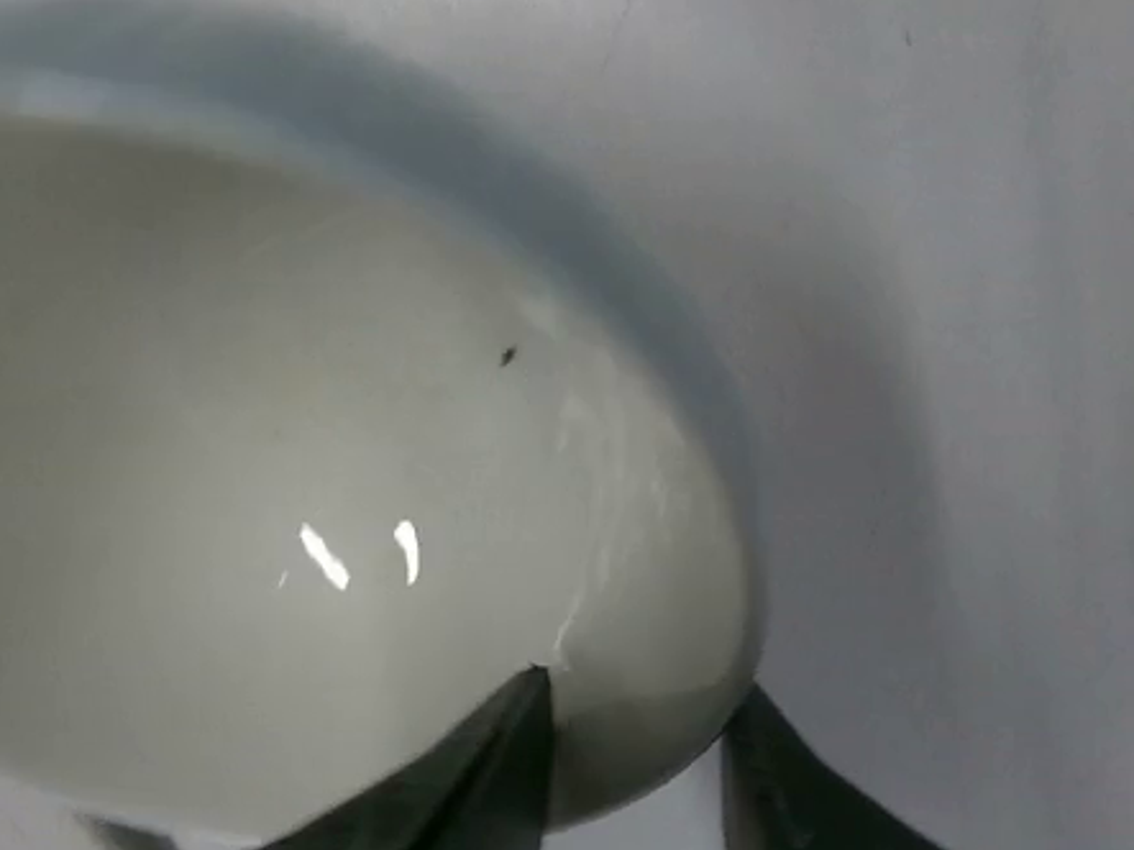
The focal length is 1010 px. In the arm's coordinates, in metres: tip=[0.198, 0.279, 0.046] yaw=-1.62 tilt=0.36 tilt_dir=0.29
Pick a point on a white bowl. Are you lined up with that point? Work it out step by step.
White bowl: at (267, 416)
Spot straight below the gripper: (635, 688)
Offset right in the image ~ -0.060 m
Offset up in the image ~ 0.033 m
Image right, in the arm's axes = (cos(yaw), sin(yaw)) = (cos(-1.62), sin(-1.62)) = (-0.049, -0.999)
Image up, in the arm's axes = (-sin(yaw), cos(yaw)) = (0.999, -0.049)
Move = offset right * image right + offset up * image up = -0.060 * (-0.049, -0.999) + 0.033 * (0.999, -0.049) = (0.036, 0.058) m
New position = tip + move = (0.198, 0.279) + (0.036, 0.058) = (0.234, 0.337) m
Distance to move = sqrt(0.036**2 + 0.058**2) = 0.068 m
Lined up (within 0.02 m)? 0.068 >= 0.02, so no
